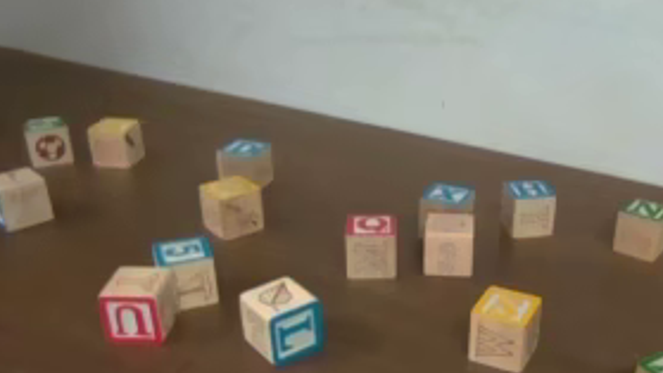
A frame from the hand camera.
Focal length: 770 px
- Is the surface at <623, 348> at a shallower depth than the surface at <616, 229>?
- Yes.
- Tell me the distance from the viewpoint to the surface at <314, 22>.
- About 74.1 cm.
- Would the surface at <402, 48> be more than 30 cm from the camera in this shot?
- Yes.
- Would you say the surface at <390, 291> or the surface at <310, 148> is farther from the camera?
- The surface at <310, 148>.
